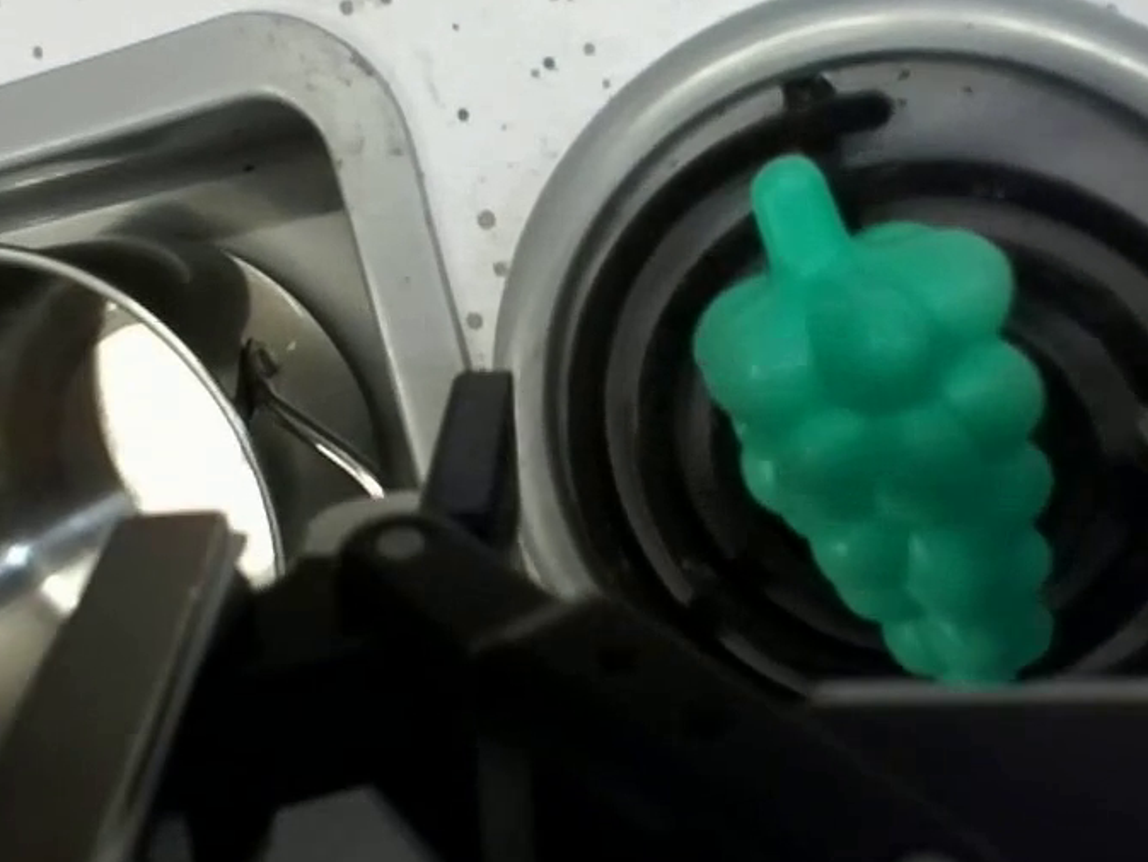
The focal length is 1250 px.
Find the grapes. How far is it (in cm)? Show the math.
Position in the image: (889, 425)
Endpoints: (739, 462), (1043, 379)
Size in the image = √((1043 − 739)² + (462 − 379)²) = 315 px
Physical size ≈ 4.5 cm
Depth = focal length × physical size ÷ size in the image = 1250 × 4.5 ÷ 315 = 17.9 cm
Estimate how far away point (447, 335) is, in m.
0.223
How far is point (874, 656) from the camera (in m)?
0.206
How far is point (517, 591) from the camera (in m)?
0.104
